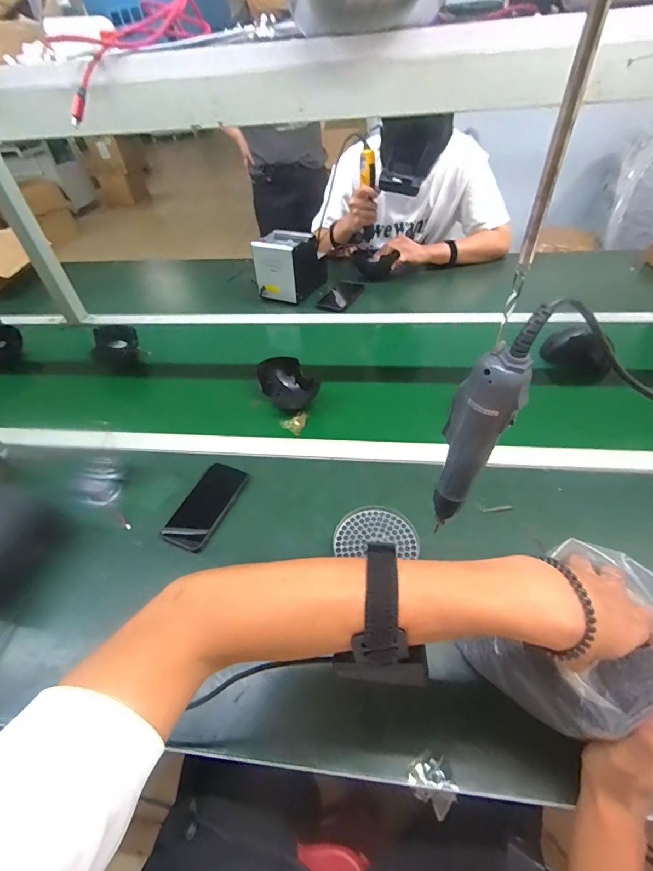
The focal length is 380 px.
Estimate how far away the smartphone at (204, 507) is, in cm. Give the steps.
Opposite edges: (232, 467), (177, 546)
Actual size parallel to the image plane ≈ 14.9 cm
Size in the image = √((232 - 177)² + (546 - 467)²) = 96 px
Distance from the camera = focal length × actual size / size in the image = 380 × 14.9 / 96 = 59.0 cm
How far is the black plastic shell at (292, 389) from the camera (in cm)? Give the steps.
Opposite edges: (262, 361), (307, 410)
Actual size parallel to the image plane ≈ 12.9 cm
Size in the image = √((307 - 262)² + (410 - 361)²) = 67 px
Distance from the camera = focal length × actual size / size in the image = 380 × 12.9 / 67 = 73.2 cm
